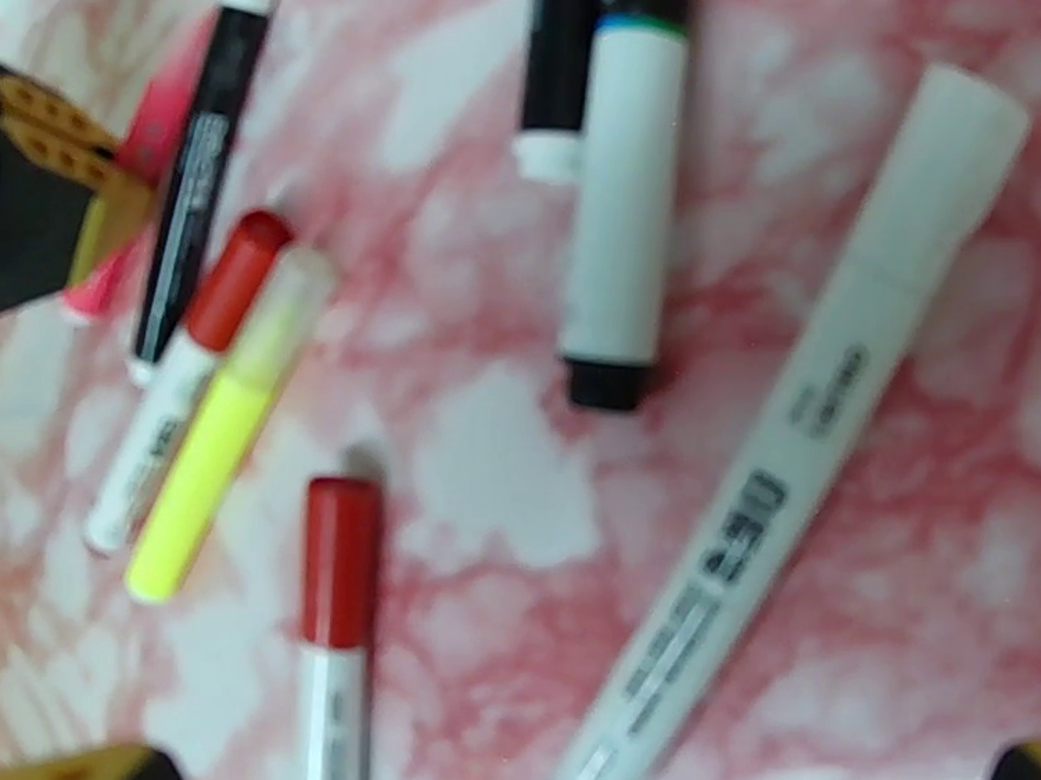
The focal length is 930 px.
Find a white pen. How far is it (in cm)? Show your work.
Pixel: (789, 448)
Edge pixels: (747, 437), (833, 482)
Span in pixels = √((833 - 747)² + (482 - 437)²) = 97 px
Real span ≈ 1.5 cm
Depth = focal length × real span / span in pixels = 930 × 1.5 / 97 = 14.4 cm
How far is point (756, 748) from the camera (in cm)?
14.8
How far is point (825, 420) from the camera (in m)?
0.129
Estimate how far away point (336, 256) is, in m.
0.214
